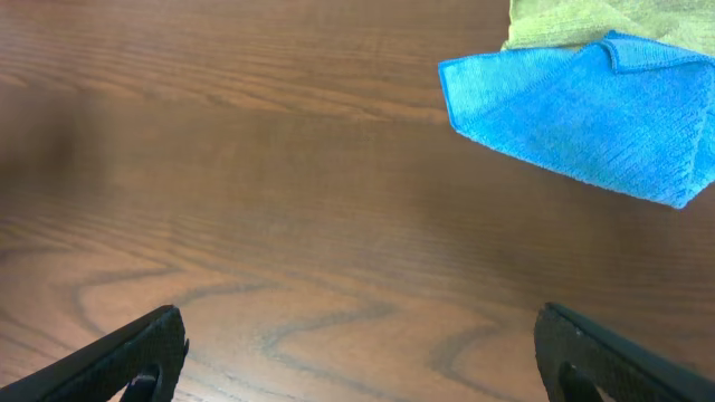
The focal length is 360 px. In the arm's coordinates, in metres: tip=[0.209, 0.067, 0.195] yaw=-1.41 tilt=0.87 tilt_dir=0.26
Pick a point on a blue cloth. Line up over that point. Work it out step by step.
Blue cloth: pixel (599, 112)
Going straight down, the gripper lands at: (384, 355)
Offset right in the image ≈ 0.196 m
Offset up in the image ≈ 0.199 m
Image right, in the arm's axes = (cos(yaw), sin(yaw)) = (cos(-1.41), sin(-1.41)) = (0.160, -0.987)
Image up, in the arm's axes = (-sin(yaw), cos(yaw)) = (0.987, 0.160)
Move = offset right · image right + offset up · image up = 0.196 · (0.160, -0.987) + 0.199 · (0.987, 0.160) = (0.228, -0.162) m
Goal = tip + move = (0.209, 0.067) + (0.228, -0.162) = (0.437, -0.095) m
Length of the move = √(0.228² + (-0.162)²) = 0.280 m
Lined up already (within 0.02 m)? 0.280 ≥ 0.02, so no
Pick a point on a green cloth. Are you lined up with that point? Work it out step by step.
Green cloth: pixel (552, 22)
Going straight down, the gripper lands at: (384, 355)
Offset right in the image ≈ 0.169 m
Offset up in the image ≈ 0.291 m
Image right, in the arm's axes = (cos(yaw), sin(yaw)) = (cos(-1.41), sin(-1.41)) = (0.160, -0.987)
Image up, in the arm's axes = (-sin(yaw), cos(yaw)) = (0.987, 0.160)
Move = offset right · image right + offset up · image up = 0.169 · (0.160, -0.987) + 0.291 · (0.987, 0.160) = (0.314, -0.120) m
Goal = tip + move = (0.209, 0.067) + (0.314, -0.120) = (0.523, -0.053) m
Length of the move = √(0.314² + (-0.120)²) = 0.336 m
Lined up (within 0.02 m)? 0.336 ≥ 0.02, so no
